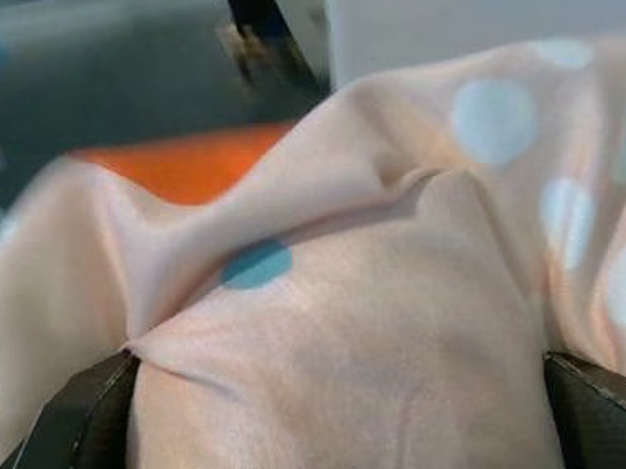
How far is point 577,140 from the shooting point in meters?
0.116

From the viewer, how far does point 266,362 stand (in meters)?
0.086

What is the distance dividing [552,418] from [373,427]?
0.029 m

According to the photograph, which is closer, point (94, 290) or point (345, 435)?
point (345, 435)

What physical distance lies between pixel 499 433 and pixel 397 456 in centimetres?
1.5

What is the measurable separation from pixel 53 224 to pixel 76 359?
26 millimetres

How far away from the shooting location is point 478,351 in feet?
0.298

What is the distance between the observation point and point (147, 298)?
0.346 feet

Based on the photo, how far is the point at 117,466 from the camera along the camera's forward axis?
0.084 m

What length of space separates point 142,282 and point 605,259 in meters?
0.074

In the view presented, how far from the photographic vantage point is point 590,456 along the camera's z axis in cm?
8.6

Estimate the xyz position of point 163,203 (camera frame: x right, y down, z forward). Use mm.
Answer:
(-26, -5, 116)

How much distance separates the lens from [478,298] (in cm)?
9.7

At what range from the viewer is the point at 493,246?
4.19 inches

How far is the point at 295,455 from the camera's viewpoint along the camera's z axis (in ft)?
0.251

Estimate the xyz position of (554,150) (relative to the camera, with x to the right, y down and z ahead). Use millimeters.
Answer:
(41, -14, 116)

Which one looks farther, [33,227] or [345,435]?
[33,227]

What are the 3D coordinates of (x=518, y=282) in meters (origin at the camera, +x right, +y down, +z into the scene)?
(0.032, 0.008, 0.106)

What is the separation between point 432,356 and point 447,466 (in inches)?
0.58

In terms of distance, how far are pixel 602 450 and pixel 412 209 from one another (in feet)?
0.143
